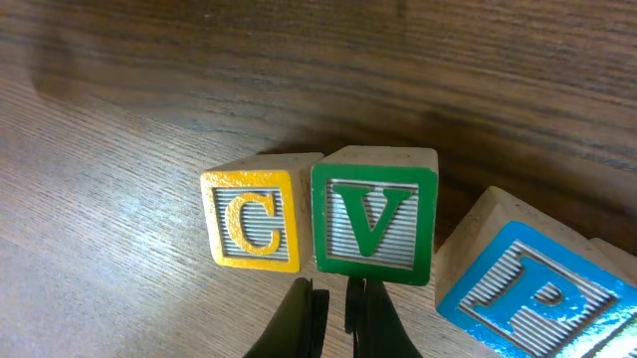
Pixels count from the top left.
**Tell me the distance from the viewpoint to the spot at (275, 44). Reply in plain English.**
Measured from the camera, the spot at (275, 44) is 0.110 m away.

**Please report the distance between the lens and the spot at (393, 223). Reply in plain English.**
In this image, the depth of the spot at (393, 223) is roughly 0.075 m.

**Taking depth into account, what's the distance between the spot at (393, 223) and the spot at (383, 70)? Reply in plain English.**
Straight-line distance, the spot at (393, 223) to the spot at (383, 70): 0.051 m.

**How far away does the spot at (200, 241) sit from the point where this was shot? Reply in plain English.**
In this image, the depth of the spot at (200, 241) is roughly 0.140 m.

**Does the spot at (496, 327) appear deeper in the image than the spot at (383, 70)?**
No.

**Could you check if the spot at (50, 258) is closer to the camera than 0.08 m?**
No.

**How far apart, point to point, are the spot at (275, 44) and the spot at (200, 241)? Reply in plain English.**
As the crow flies, the spot at (275, 44) to the spot at (200, 241) is 0.087 m.

